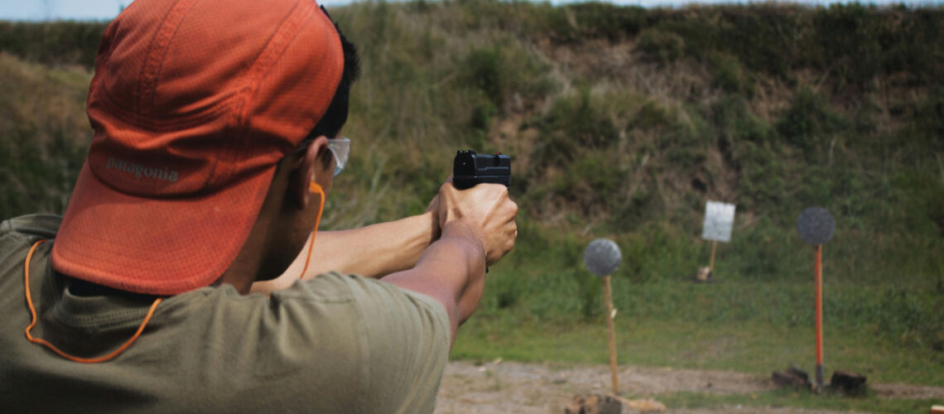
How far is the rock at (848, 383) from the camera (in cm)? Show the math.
Edges: (829, 380), (867, 387)
Actual span: about 27.6 cm
Span in the image = sqrt((867 - 829)^2 + (387 - 380)^2) = 39 px
Focal length: about 740 px
Depth = focal length * actual span / span in the image = 740 * 27.6 / 39 = 523.7 cm
